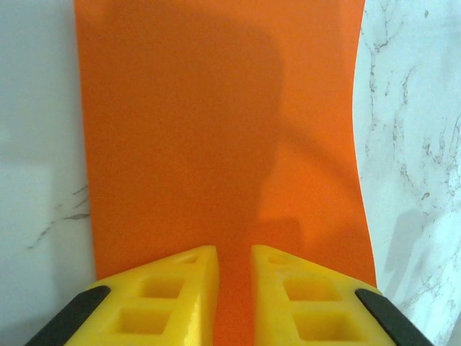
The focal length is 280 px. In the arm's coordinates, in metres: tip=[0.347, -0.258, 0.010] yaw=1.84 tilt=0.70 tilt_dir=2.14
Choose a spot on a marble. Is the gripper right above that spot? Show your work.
Marble: at (407, 86)
Spot straight below the gripper: (231, 259)
Offset right in the picture ≈ 0.114 m
Offset up in the picture ≈ 0.055 m
Picture right, in the arm's axes = (cos(yaw), sin(yaw)) = (cos(1.84), sin(1.84)) = (-0.266, 0.964)
Picture up, in the arm's axes = (-sin(yaw), cos(yaw)) = (-0.964, -0.266)
Move = offset right × picture right + offset up × picture up = 0.114 × (-0.266, 0.964) + 0.055 × (-0.964, -0.266) = (-0.083, 0.095) m
Target = tip + move = (0.347, -0.258) + (-0.083, 0.095) = (0.264, -0.163) m
Length of the move = √((-0.083)² + 0.095²) = 0.126 m
Lined up (within 0.02 m)? 0.126 ≥ 0.02, so no
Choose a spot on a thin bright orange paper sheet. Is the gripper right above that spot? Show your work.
Thin bright orange paper sheet: at (218, 100)
Spot straight below the gripper: (231, 259)
Offset right in the picture ≈ -0.005 m
Offset up in the picture ≈ 0.053 m
Picture right, in the arm's axes = (cos(yaw), sin(yaw)) = (cos(1.84), sin(1.84)) = (-0.266, 0.964)
Picture up, in the arm's axes = (-sin(yaw), cos(yaw)) = (-0.964, -0.266)
Move = offset right × picture right + offset up × picture up = -0.005 × (-0.266, 0.964) + 0.053 × (-0.964, -0.266) = (-0.050, -0.019) m
Target = tip + move = (0.347, -0.258) + (-0.050, -0.019) = (0.297, -0.277) m
Length of the move = √((-0.050)² + (-0.019)²) = 0.053 m
Lined up (within 0.02 m)? 0.053 ≥ 0.02, so no
